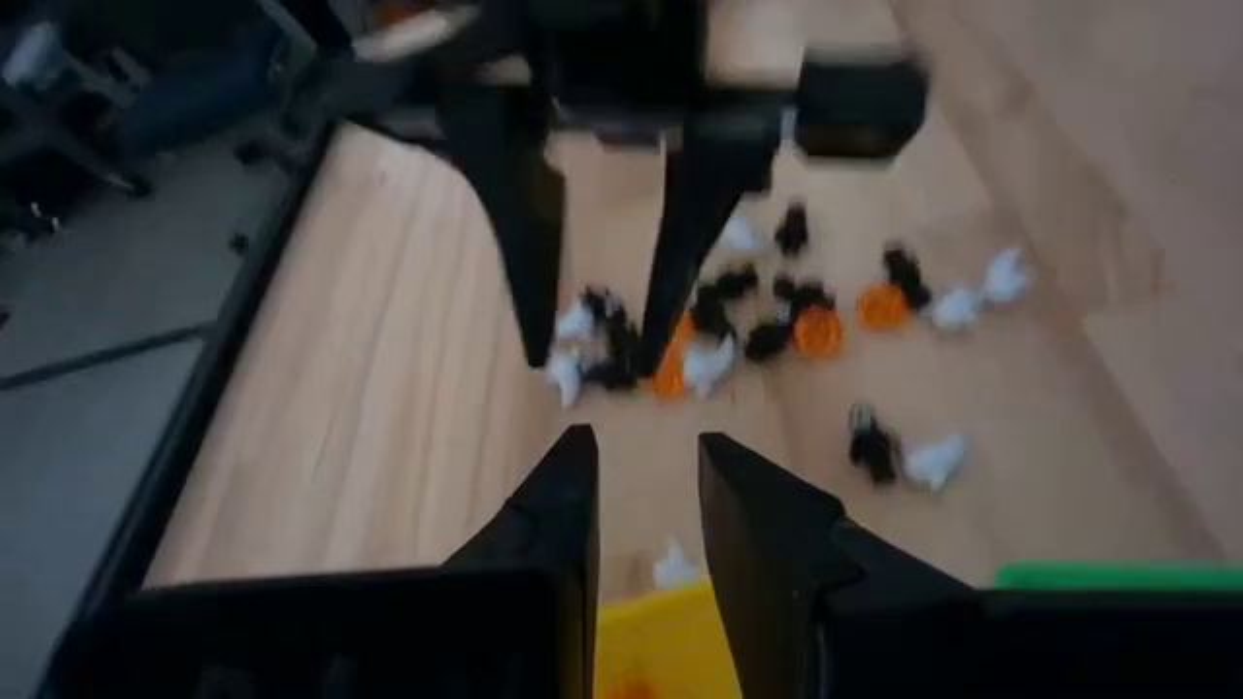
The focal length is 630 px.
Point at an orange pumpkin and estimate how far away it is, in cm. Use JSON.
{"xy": [818, 327], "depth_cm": 31.6}
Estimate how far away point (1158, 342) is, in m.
0.26
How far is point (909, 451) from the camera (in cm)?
27.2
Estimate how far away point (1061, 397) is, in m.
0.27
